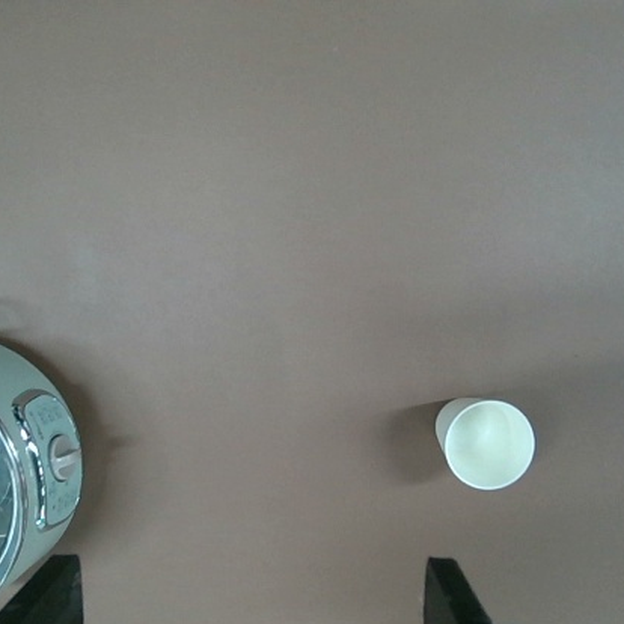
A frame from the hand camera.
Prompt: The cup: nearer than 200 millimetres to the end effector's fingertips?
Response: No.

